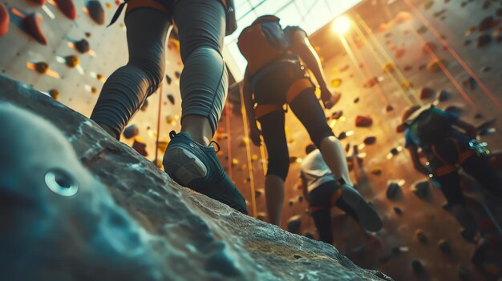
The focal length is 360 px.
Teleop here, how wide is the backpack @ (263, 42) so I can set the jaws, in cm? 29.5 centimetres
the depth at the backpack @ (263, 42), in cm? 220.4 centimetres
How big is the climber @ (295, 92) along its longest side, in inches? 56.2 inches
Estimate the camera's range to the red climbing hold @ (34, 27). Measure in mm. 2127 millimetres
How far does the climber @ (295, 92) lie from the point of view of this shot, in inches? 79.2 inches
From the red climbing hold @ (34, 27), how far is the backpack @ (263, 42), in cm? 136.8 centimetres
